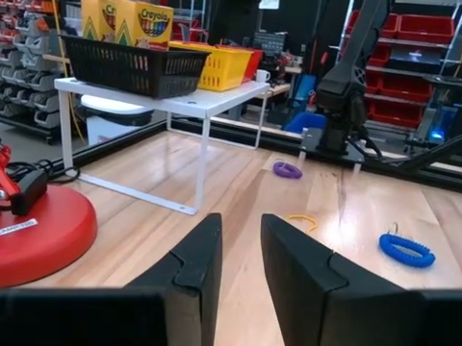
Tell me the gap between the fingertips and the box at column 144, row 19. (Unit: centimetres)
about 32.0 centimeters
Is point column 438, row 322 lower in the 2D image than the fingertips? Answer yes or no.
yes
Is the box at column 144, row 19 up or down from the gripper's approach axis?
up
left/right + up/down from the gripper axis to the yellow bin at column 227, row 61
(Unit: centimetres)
0.7 centimeters right, then 5.8 centimeters up
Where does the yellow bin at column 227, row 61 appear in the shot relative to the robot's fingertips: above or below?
above
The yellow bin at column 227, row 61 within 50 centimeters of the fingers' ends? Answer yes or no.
yes
